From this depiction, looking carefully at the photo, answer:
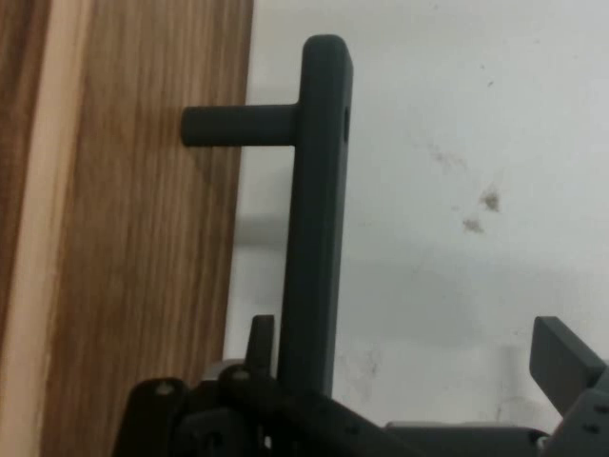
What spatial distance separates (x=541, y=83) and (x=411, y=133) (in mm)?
53

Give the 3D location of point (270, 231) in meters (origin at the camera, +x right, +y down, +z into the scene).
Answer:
(-0.015, 0.002, 0.250)

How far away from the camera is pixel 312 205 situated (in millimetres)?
170

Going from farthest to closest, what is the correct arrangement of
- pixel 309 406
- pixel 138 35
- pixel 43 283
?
pixel 138 35
pixel 43 283
pixel 309 406

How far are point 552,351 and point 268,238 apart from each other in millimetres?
126

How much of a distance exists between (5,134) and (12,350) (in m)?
0.05

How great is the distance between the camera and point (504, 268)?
220 mm

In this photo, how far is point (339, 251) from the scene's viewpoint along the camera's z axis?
17.3 cm

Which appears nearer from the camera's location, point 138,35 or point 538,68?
point 138,35

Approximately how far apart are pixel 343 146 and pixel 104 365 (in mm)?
93

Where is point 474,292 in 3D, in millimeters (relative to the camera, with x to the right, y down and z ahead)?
(65, 25, 222)

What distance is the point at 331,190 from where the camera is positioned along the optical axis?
0.558 ft

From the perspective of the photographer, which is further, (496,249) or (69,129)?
(496,249)

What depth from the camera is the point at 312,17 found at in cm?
26.1

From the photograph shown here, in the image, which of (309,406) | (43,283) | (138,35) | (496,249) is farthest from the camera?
(496,249)

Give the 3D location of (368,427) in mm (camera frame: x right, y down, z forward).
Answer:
(11, 35, 101)

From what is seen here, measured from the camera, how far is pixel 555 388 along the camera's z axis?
0.16m

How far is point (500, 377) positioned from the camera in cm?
21.4

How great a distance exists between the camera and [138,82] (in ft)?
0.54

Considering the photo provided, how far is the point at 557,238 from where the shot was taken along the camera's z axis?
8.55 inches

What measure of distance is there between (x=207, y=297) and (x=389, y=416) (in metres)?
0.08

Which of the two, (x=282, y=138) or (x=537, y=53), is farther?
(x=537, y=53)

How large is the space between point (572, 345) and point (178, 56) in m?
0.14
